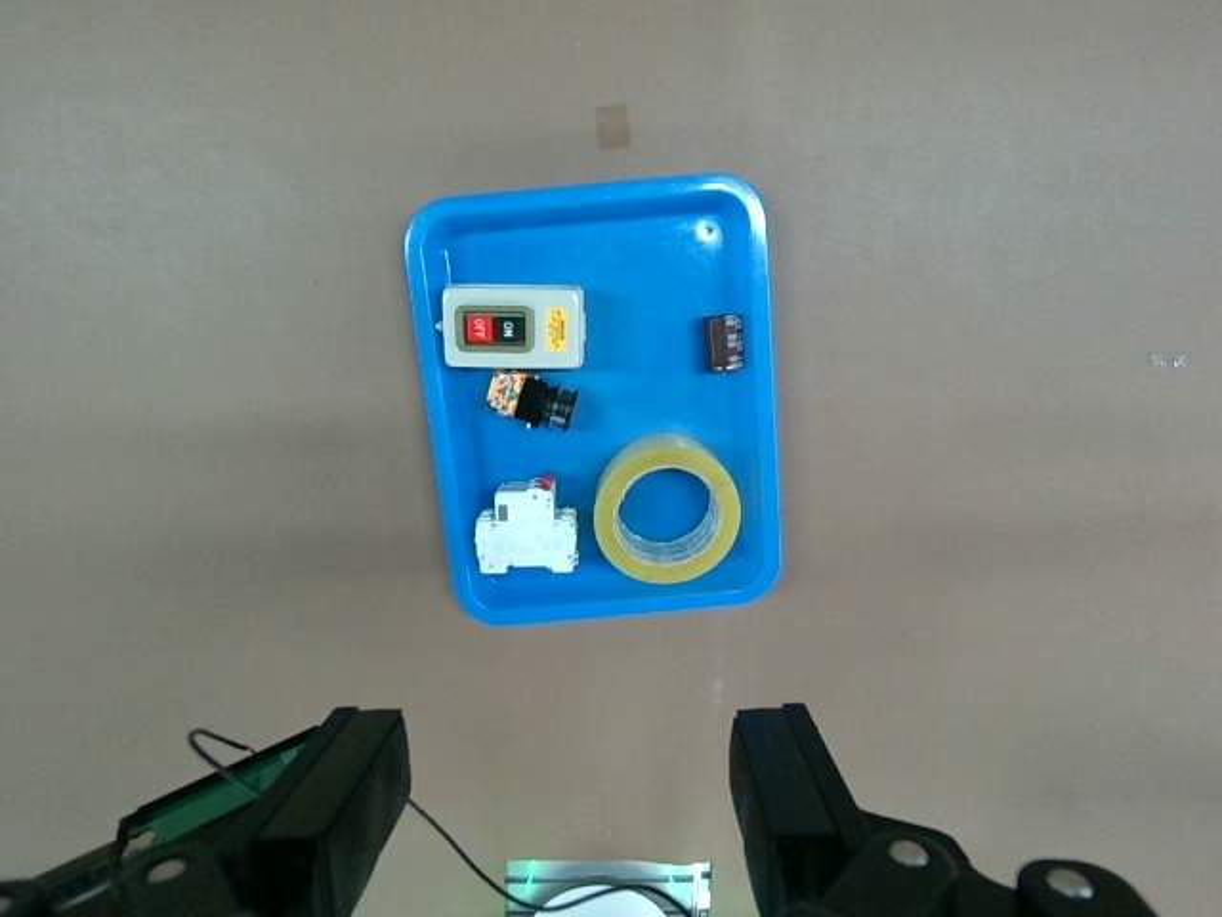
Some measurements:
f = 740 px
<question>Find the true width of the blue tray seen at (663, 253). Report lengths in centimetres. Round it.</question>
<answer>26 centimetres</answer>
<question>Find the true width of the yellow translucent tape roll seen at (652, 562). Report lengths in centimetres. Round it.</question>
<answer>11 centimetres</answer>
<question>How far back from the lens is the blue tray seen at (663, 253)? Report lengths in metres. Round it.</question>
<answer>0.57 metres</answer>
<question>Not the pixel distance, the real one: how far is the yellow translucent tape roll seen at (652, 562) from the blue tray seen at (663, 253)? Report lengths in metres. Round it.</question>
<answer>0.24 metres</answer>
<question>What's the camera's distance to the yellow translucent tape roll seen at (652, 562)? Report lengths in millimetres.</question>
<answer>578 millimetres</answer>
